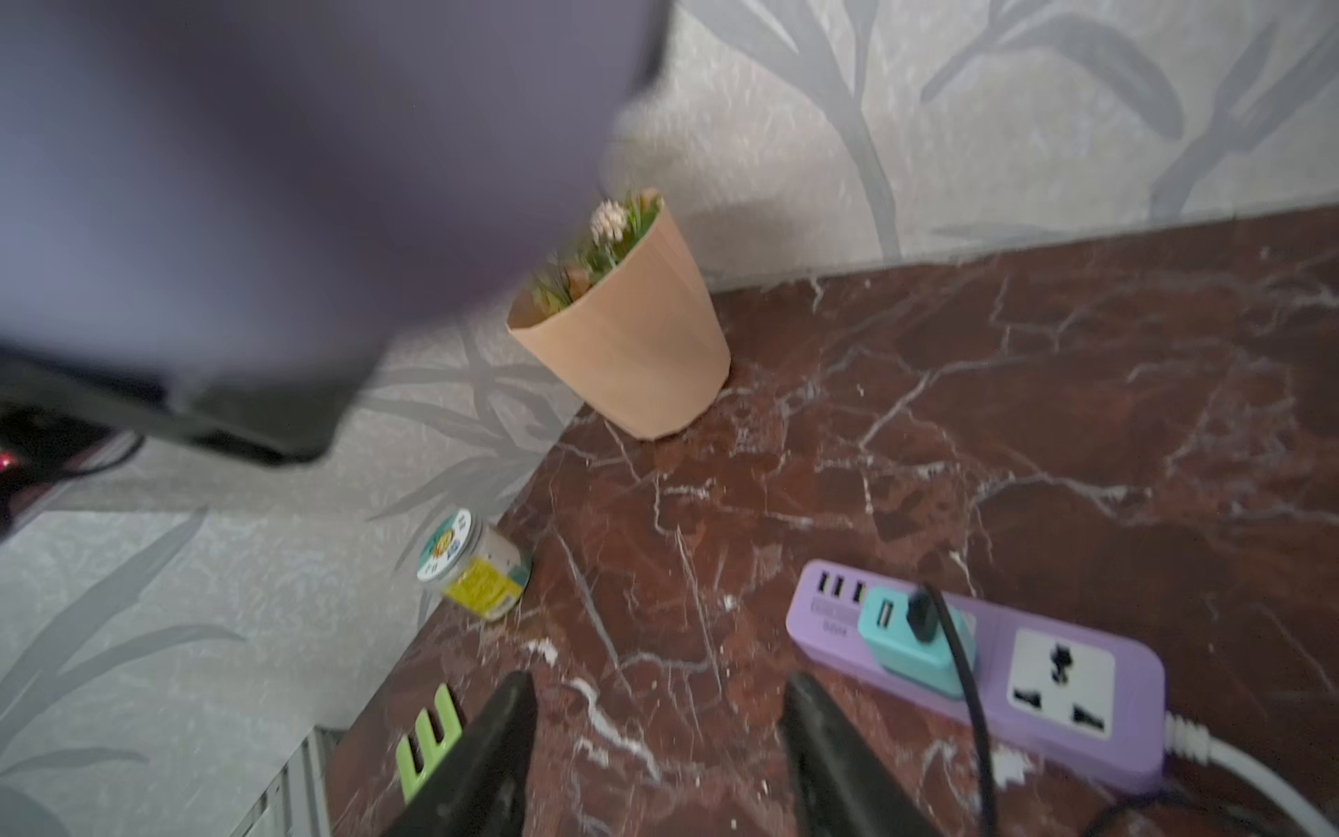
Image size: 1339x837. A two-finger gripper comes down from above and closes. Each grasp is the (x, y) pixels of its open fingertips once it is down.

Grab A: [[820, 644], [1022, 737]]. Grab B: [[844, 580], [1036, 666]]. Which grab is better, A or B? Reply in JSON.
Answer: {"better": "B", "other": "slips"}

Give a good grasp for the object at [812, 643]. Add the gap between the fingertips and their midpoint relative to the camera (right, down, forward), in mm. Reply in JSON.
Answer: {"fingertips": [[904, 712], [946, 573]], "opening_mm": 63, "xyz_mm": [124, 92, 213]}

